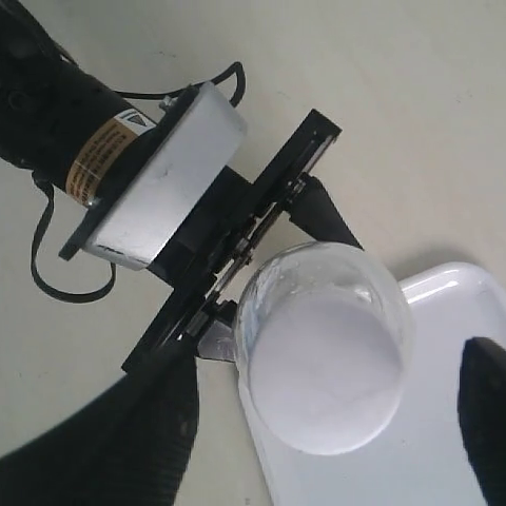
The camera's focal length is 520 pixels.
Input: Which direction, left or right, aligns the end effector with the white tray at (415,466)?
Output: My answer: right.
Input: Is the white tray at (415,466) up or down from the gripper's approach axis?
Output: The gripper should go down.
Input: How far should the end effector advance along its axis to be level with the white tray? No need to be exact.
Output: Around 158 millimeters forward.
